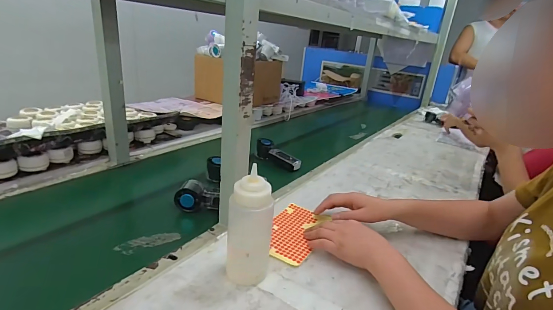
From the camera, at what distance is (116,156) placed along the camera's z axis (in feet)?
2.868

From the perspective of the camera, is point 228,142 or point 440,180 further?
point 440,180

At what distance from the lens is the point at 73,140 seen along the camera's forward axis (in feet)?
2.790

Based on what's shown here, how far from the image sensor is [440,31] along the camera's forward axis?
2.265m

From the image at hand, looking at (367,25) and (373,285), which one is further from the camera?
(367,25)

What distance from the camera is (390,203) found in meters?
0.638

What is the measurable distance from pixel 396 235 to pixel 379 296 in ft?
0.718

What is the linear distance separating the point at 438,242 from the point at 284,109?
1133 millimetres

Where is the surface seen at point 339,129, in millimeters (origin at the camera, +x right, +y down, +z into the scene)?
(416, -169, 2044)

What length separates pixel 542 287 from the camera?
0.367 metres

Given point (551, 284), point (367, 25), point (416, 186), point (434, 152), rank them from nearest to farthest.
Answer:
point (551, 284), point (416, 186), point (367, 25), point (434, 152)

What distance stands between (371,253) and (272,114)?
1.175 metres

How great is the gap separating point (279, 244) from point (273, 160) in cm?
43.4

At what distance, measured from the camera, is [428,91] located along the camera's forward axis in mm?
2429

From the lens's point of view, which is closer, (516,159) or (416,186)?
(516,159)

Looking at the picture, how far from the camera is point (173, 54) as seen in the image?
2.528 metres

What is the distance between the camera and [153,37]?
2366mm

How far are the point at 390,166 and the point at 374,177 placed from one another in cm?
16.5

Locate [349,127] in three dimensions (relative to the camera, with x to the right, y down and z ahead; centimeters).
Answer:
(49.0, -18.7, 208.3)

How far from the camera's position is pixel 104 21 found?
2.495 feet

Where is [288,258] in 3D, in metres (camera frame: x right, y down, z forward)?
(0.021, 0.189, 0.561)

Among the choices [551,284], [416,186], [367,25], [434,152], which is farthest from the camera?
[434,152]

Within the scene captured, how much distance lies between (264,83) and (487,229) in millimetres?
1158
